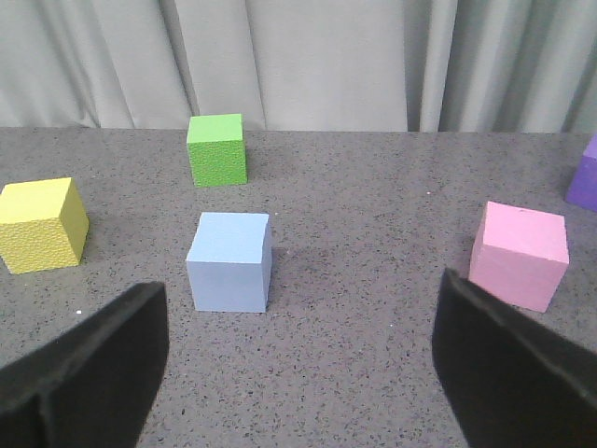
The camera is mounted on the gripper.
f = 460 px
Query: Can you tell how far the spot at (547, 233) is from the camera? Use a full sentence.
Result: In camera coordinates, the spot at (547, 233) has a depth of 38 centimetres.
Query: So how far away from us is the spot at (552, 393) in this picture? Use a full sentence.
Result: Looking through the camera, the spot at (552, 393) is about 7 centimetres away.
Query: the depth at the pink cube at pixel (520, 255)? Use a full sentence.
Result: The pink cube at pixel (520, 255) lies at roughly 36 centimetres from the camera.
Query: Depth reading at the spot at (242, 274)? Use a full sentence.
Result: The distance from the camera to the spot at (242, 274) is 36 centimetres.
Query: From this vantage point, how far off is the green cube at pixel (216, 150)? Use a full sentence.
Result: Seen from the camera, the green cube at pixel (216, 150) lies at a depth of 51 centimetres.
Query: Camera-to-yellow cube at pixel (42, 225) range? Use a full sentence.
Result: In this image, the depth of the yellow cube at pixel (42, 225) is roughly 40 centimetres.
